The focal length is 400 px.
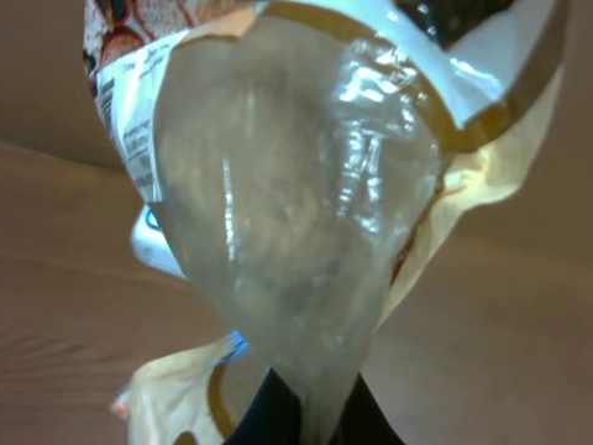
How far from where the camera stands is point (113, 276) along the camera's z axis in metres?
0.544

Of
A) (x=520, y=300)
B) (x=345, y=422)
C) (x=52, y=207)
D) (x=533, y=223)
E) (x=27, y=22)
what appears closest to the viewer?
(x=345, y=422)

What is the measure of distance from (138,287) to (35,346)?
0.130 meters

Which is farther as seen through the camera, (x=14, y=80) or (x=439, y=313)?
(x=14, y=80)

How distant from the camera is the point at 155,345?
49.1cm

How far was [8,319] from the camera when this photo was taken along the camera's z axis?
51.7 centimetres

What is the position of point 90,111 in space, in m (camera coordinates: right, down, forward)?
(-0.278, -0.150, 0.563)

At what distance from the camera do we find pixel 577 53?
0.334 meters

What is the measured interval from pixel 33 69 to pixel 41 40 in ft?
0.204

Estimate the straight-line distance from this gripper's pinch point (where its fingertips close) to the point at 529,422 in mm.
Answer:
457

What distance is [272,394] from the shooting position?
7.0cm

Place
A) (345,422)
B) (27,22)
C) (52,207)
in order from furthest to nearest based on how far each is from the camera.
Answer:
(52,207), (27,22), (345,422)

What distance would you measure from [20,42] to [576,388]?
762 mm

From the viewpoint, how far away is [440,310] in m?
0.499

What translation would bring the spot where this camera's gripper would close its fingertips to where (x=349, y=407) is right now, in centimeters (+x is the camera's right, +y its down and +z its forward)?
(0.2, -0.4, -3.0)

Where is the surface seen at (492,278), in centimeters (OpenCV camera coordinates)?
(26.3, 7.6, 51.9)

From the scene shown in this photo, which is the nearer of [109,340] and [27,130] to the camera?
[109,340]

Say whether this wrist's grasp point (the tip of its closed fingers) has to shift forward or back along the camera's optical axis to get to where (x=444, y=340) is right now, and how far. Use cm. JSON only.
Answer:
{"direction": "forward", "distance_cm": 38.4}

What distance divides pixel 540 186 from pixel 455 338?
0.218 m

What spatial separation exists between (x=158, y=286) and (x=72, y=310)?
10.6 centimetres

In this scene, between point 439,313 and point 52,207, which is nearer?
point 439,313

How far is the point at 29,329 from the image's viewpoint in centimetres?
50.9

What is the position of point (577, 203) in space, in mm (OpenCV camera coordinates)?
(363, -25, 489)

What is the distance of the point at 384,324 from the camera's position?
19.43 inches

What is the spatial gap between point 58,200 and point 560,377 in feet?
2.337

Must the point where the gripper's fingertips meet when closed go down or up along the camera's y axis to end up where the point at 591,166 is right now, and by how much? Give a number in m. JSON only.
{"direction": "up", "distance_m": 0.099}

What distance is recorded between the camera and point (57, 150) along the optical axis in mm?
665
